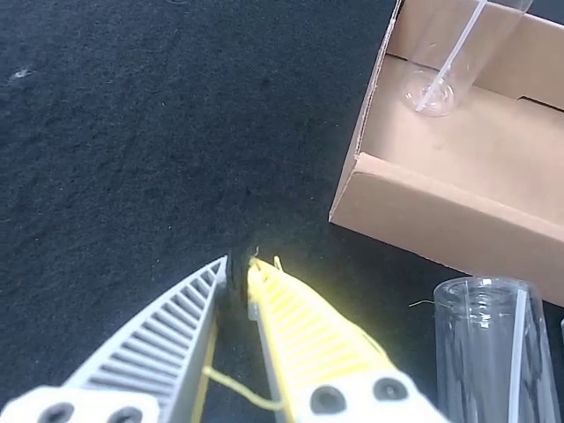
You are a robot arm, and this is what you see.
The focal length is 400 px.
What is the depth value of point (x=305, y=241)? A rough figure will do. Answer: 204 mm
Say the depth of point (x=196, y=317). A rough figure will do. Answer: 104 mm
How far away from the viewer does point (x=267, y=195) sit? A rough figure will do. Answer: 216 mm
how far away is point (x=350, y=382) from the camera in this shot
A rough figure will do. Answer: 75 mm
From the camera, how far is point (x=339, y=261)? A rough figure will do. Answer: 201 mm
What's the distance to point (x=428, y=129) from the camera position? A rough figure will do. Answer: 255 mm
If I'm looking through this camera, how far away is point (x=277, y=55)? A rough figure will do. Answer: 274 mm
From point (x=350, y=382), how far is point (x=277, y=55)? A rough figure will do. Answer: 241 mm
